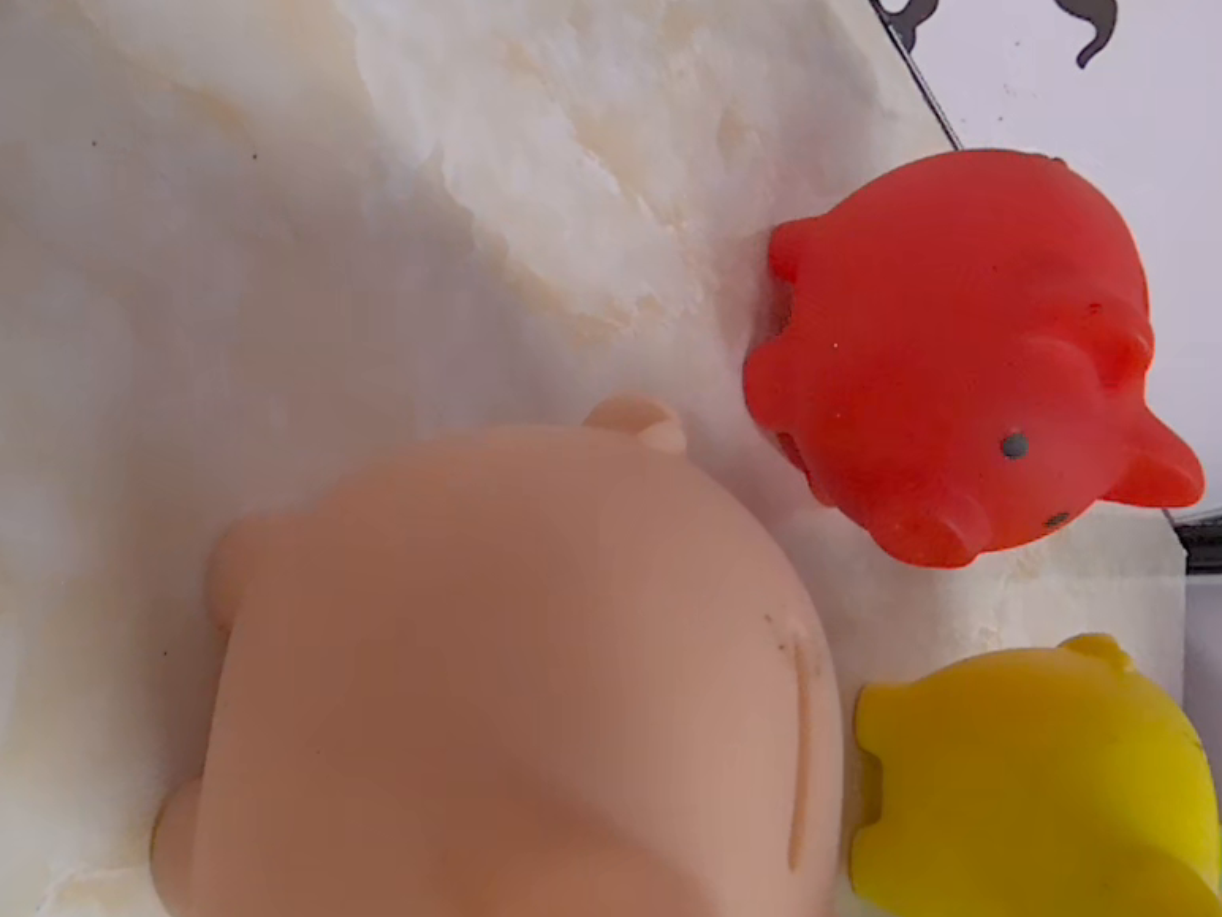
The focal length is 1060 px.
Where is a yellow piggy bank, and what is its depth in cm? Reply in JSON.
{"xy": [1032, 843], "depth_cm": 33.1}
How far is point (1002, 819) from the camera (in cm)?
33.8
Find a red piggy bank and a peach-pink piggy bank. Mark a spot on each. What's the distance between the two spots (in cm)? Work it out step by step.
Red piggy bank: at (947, 368), depth ≈ 28.9 cm
Peach-pink piggy bank: at (431, 684), depth ≈ 13.2 cm
Offset in the image plane ≈ 14.9 cm
Depth offset = 28.9 - 13.2 = 15.7 cm
Distance = √(offset in the image plane² + depth offset²) = √(14.9² + 15.7²) = 21.6 cm
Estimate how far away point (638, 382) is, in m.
0.30
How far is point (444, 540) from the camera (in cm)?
14.3
